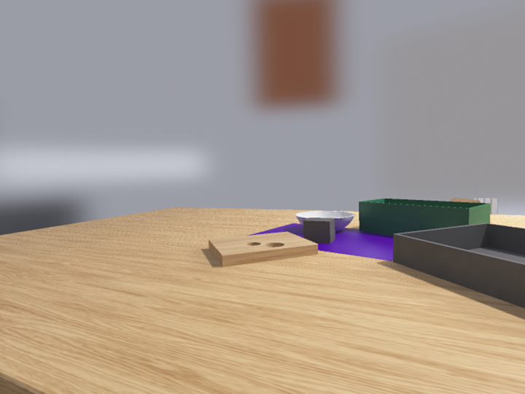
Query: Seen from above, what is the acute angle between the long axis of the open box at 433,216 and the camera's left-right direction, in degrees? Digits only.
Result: 53
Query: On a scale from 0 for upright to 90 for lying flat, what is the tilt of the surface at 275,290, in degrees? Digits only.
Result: 90
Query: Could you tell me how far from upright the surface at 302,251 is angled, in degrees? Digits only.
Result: 0
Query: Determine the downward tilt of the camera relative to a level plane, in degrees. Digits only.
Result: 4
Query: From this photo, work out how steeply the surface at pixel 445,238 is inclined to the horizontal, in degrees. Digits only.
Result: 90
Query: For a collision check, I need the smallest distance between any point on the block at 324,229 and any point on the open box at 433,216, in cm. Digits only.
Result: 12.4
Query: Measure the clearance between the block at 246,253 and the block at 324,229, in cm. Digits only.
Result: 2.3
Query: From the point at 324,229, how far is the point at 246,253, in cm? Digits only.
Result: 21.4
